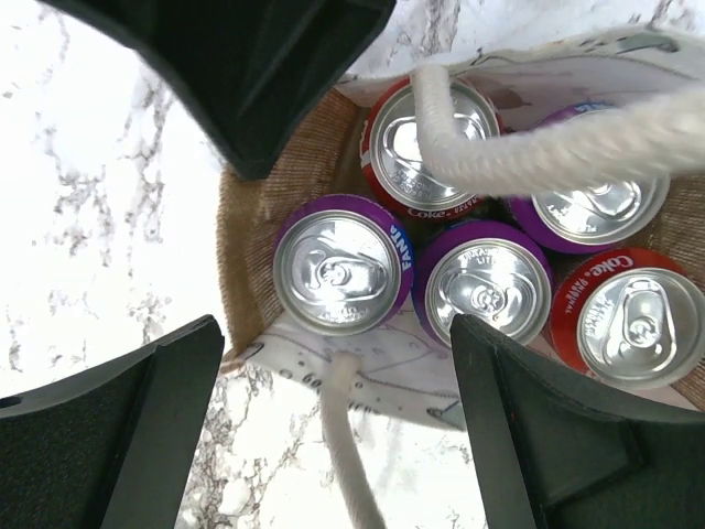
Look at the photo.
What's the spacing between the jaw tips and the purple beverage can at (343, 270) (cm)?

3.8

